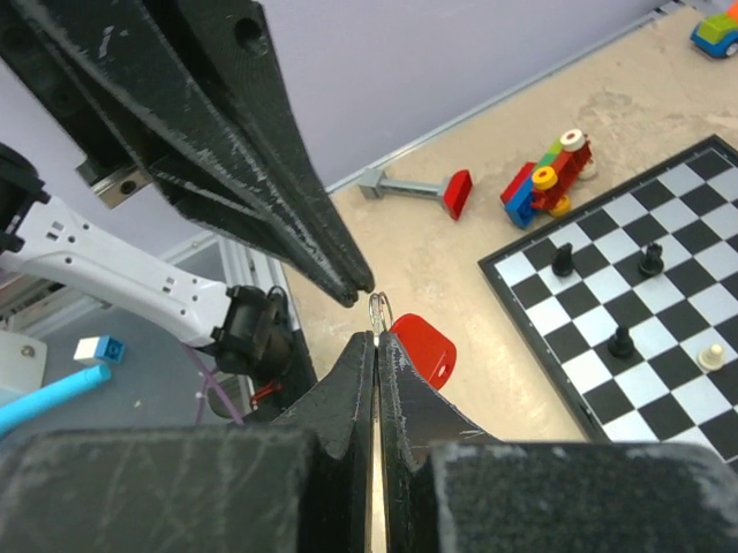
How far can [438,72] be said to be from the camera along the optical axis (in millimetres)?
745

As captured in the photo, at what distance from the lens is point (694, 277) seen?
1.651ft

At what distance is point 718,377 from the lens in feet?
1.48

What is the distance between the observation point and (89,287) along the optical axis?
0.46 meters

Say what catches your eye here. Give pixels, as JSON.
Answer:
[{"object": "keyring", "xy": [379, 309]}, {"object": "red key", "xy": [423, 348]}]

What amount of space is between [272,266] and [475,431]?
27.05 inches

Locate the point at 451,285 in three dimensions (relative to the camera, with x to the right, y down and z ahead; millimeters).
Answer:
(104, 11, 626)

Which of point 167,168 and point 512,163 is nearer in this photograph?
point 167,168

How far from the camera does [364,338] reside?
0.14 metres

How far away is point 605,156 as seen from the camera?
63.9 cm

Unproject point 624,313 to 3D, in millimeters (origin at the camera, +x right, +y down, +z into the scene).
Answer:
(265, 39, 510)

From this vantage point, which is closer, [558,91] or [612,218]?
[612,218]

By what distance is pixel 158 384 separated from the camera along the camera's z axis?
27.65 inches

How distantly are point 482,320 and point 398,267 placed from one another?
138 mm

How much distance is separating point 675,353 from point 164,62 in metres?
0.51

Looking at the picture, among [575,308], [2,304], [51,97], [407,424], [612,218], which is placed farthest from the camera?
[2,304]

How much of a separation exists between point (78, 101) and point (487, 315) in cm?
50.5

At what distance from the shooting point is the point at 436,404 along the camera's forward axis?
0.297 feet
